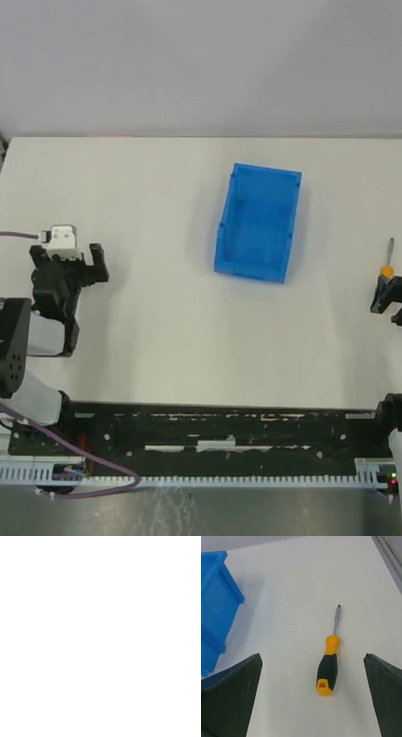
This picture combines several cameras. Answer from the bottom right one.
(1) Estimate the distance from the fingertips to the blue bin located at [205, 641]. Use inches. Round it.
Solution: Around 10 in, I'd say.
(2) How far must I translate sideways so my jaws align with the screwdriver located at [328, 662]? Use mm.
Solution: It's 23 mm right.
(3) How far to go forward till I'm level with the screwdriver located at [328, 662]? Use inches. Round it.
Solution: Roughly 3 in ahead of the tips.
